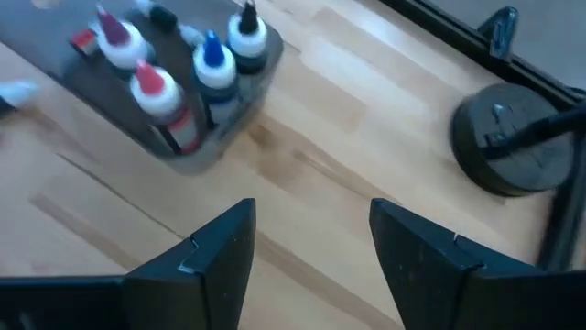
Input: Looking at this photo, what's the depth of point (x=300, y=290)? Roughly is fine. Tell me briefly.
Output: 27 cm.
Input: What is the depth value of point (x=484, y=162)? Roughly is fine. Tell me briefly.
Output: Maybe 30 cm.
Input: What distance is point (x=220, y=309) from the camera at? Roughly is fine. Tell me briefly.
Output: Estimated at 7 cm.
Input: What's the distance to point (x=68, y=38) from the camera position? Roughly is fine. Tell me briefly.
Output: Maybe 30 cm.
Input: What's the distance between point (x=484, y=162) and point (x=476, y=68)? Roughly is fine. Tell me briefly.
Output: Best guess: 14 cm.
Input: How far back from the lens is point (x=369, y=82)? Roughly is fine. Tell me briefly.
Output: Looks like 34 cm.
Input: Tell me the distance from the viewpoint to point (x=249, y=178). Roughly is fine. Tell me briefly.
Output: 29 cm from the camera.
